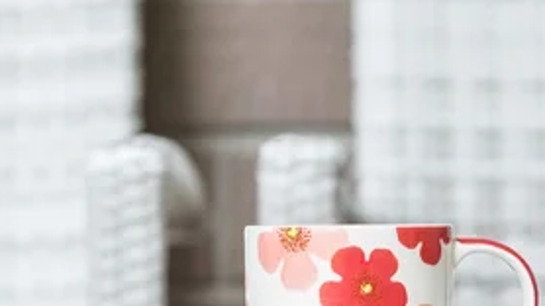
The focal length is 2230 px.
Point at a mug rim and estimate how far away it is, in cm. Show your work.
Position in the image: (349, 226)
Opposite edges: (246, 226), (451, 226)
Apparent span = 451 - 246 = 205 px
Real span ~ 8.7 cm
Distance = focal length * real span / apparent span = 2230 * 8.7 / 205 = 94.6 cm
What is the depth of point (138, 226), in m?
1.368
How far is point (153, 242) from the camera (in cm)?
137.0
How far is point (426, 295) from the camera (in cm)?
94.7
